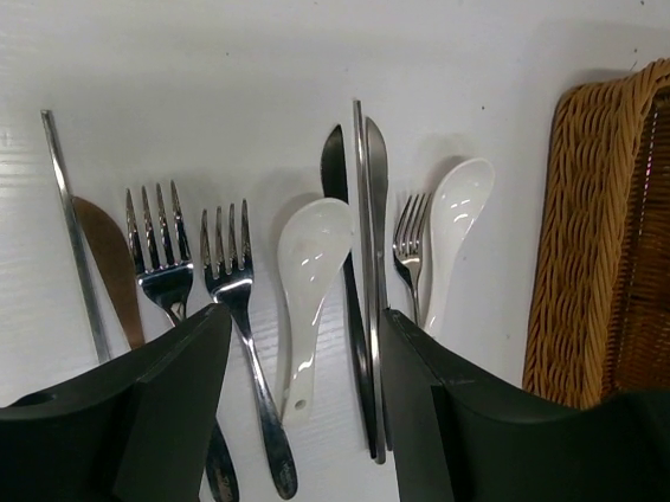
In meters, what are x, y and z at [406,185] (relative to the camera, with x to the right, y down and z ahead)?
(0.043, -0.040, 0.284)

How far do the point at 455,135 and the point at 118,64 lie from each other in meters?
0.196

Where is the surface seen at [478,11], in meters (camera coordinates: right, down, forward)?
(0.087, -0.146, 0.288)

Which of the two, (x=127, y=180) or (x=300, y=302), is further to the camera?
(x=300, y=302)

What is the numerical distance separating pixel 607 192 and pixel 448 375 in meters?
0.261

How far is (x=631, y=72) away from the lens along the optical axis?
37.9 centimetres

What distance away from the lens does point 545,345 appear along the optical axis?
1.186 feet

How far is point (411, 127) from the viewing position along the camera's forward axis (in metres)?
0.278

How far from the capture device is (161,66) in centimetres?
20.3

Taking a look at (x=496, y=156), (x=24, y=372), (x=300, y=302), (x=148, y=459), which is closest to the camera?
(x=148, y=459)

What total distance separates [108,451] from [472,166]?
25.4 centimetres

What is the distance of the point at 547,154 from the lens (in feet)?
1.133

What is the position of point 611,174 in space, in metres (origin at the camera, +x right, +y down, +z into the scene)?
(0.170, -0.047, 0.291)

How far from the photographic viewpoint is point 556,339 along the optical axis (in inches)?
13.93

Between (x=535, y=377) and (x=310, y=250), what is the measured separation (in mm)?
234

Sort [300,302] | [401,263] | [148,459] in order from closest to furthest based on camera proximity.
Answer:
[148,459] → [300,302] → [401,263]

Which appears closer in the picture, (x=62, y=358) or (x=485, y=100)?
(x=62, y=358)

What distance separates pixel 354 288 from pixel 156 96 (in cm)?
14.6

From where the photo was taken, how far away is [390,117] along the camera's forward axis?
26.9 centimetres

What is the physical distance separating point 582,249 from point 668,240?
118 mm

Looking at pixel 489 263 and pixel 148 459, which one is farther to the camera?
pixel 489 263

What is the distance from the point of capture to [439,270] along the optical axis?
0.306 m

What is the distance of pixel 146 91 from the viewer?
0.201 m
